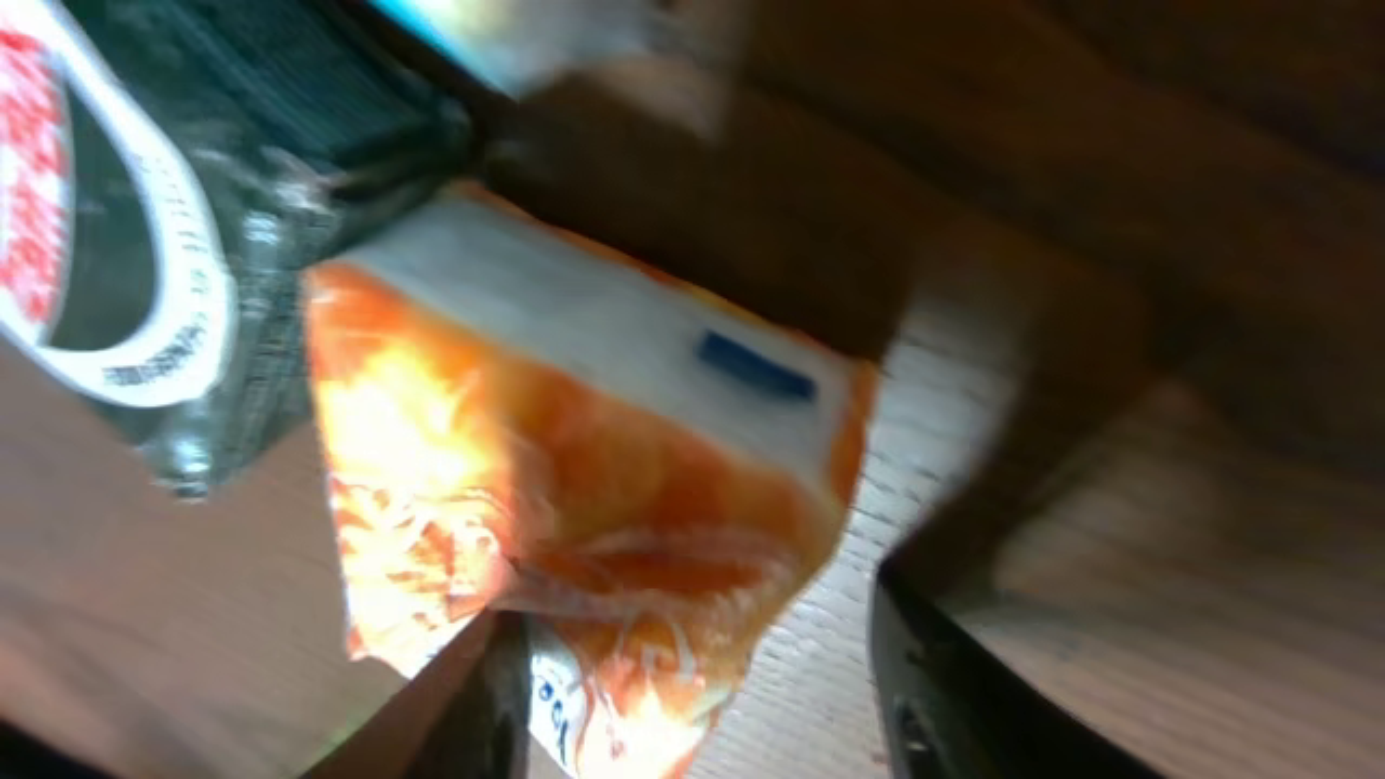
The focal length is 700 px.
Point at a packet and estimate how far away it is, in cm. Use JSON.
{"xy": [594, 440], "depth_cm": 6.2}
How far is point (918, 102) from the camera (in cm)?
6.3
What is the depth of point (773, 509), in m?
0.062
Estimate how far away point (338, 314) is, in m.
0.063
